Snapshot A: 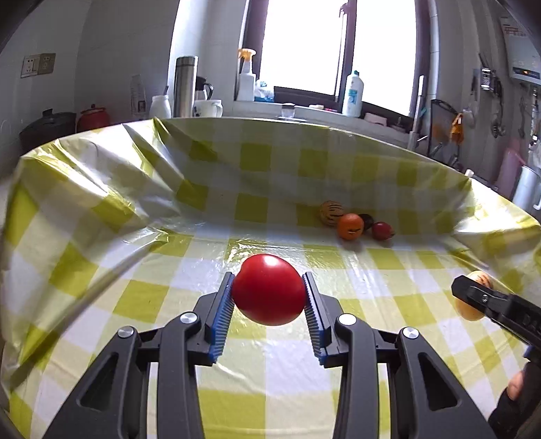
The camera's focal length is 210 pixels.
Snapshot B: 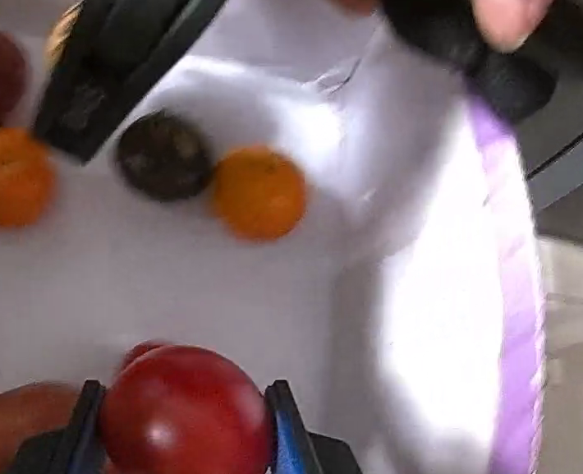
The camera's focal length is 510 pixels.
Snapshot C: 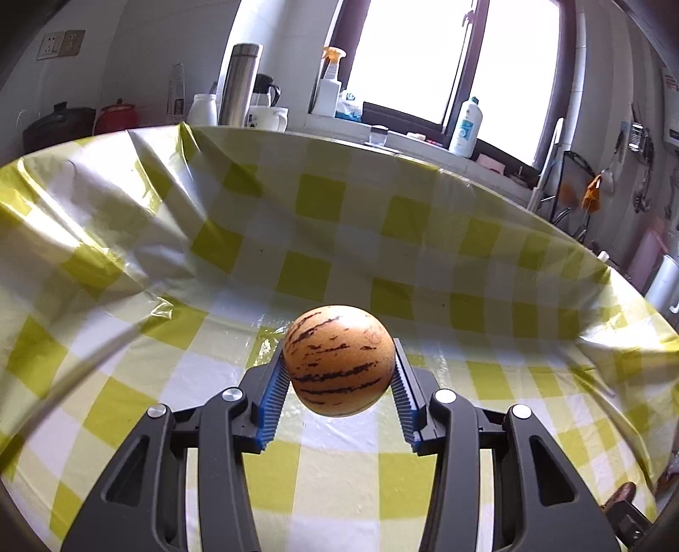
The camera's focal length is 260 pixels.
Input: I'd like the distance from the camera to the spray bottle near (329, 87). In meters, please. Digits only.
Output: 0.692
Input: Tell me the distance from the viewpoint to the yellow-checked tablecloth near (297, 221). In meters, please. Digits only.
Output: 0.310
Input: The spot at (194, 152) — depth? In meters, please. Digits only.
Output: 0.271
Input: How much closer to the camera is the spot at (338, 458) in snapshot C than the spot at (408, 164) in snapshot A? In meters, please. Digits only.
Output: 0.236
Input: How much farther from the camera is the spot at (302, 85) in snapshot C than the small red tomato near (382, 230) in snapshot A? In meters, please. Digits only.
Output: 0.339
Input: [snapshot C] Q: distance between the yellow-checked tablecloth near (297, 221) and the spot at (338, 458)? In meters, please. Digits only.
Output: 0.257
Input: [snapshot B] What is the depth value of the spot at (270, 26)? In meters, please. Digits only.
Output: 0.232
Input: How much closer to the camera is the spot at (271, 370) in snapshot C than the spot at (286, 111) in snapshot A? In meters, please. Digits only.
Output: 0.711
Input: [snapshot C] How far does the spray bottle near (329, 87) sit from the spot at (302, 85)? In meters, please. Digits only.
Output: 0.092
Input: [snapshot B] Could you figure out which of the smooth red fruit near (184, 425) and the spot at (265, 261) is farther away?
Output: spot at (265, 261)
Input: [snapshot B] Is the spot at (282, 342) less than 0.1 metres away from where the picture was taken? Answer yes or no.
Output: no
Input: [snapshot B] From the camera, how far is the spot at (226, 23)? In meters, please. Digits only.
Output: 0.230
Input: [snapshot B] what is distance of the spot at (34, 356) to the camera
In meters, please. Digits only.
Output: 0.168
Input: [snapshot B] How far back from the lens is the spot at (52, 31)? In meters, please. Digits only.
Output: 0.222
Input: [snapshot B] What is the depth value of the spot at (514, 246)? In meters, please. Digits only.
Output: 0.132
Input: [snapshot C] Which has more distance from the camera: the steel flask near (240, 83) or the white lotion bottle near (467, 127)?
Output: white lotion bottle
